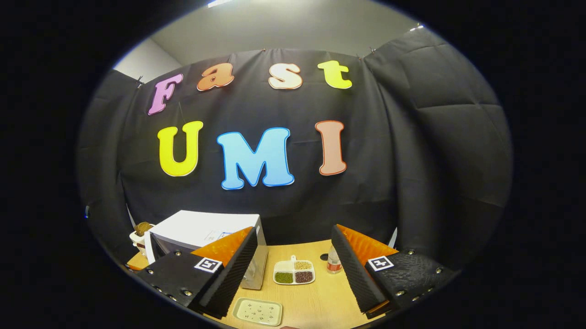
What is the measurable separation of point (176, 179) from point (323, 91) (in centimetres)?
97.9

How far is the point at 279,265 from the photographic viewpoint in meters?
0.510

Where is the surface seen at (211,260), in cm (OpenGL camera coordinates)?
(-5.5, -7.1, -6.7)

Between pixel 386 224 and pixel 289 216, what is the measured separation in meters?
0.621

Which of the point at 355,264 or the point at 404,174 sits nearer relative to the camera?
the point at 355,264

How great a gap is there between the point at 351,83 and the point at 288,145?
59.4 cm

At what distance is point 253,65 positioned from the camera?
64.5 cm

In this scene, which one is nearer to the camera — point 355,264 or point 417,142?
point 355,264

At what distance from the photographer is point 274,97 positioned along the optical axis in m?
0.666

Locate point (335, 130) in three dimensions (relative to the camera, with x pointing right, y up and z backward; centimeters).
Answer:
(21.3, 21.4, -69.8)

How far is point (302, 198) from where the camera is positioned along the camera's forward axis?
696mm

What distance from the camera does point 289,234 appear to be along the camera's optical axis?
2.285ft

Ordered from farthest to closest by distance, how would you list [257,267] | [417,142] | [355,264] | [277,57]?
[277,57]
[417,142]
[257,267]
[355,264]

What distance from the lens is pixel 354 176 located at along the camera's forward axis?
2.339 feet

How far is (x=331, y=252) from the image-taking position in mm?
417

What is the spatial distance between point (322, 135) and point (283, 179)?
0.313m

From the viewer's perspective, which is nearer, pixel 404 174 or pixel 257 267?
pixel 257 267

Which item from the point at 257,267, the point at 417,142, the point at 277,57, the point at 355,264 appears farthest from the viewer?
the point at 277,57

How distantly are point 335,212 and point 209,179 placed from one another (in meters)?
0.673

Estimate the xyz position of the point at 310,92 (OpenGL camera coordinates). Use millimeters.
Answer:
(87, 457, -684)

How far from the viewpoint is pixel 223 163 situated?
0.642m

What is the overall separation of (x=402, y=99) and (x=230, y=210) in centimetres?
111.4

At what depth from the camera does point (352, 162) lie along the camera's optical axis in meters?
0.711
